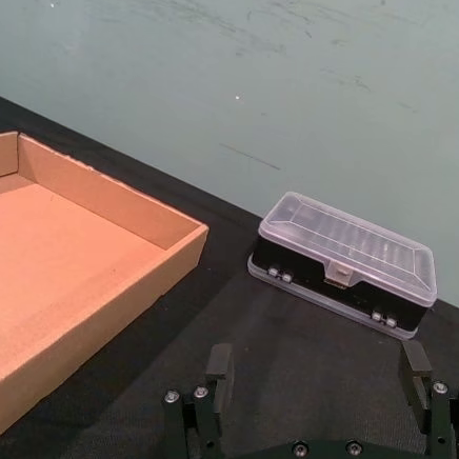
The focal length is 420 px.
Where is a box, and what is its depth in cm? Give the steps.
Pixel: (322, 254)
Endpoints: (259, 228), (434, 301)
Apparent size = √((434 - 259)² + (301 - 228)²) = 190 px
True size ≈ 15.4 cm
Depth = focal length × true size / apparent size = 420 × 15.4 / 190 = 34.0 cm
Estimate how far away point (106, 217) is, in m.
0.361
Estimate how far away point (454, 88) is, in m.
0.577
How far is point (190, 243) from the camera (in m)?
0.312
